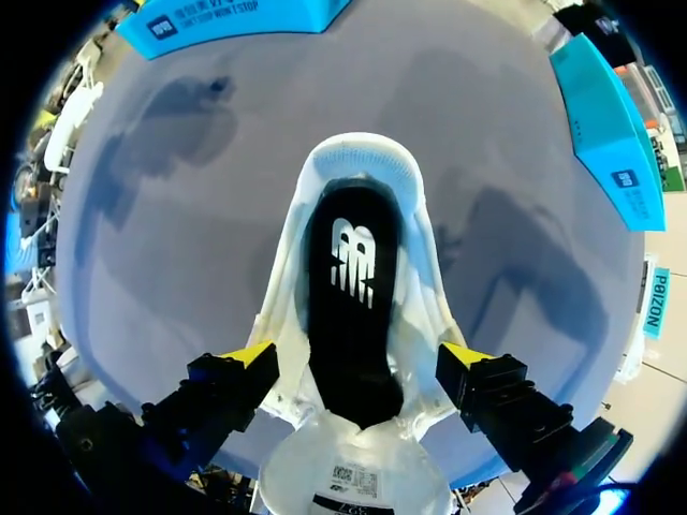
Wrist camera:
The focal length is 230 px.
<question>how far away is the surface at 497,354 from the surface at 512,244
Use cm. No need to be exact. Return JSON.</question>
<answer>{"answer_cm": 13}</answer>
<question>Which is the far one, the surface at 480,318 or the surface at 366,283? Return JSON.</question>
<answer>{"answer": "surface at 480,318"}</answer>
<question>So is the surface at 512,244 further from the camera than 50 cm, would you say? Return JSON.</question>
<answer>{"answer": false}</answer>
<question>Determine the distance from the surface at 508,141 to the surface at 480,318. Use cm. No need to be exact. Return JSON.</question>
<answer>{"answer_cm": 21}</answer>
<question>please estimate depth for the surface at 497,354
Use cm. No need to be exact. Return JSON.</question>
<answer>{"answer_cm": 21}</answer>
